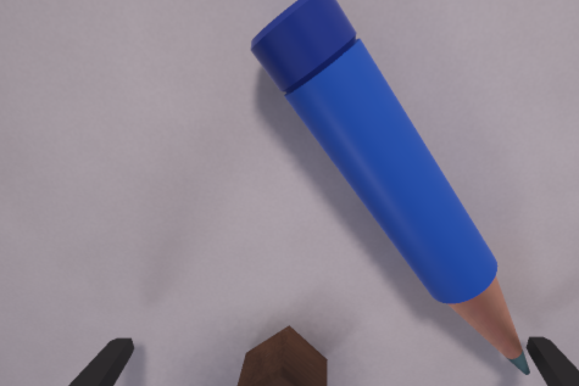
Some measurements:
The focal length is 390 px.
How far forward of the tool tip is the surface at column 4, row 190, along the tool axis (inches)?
About 0.3 inches
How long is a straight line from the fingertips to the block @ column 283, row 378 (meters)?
About 0.015 meters
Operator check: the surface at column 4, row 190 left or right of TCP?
Left
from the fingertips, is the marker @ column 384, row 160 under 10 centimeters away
Yes
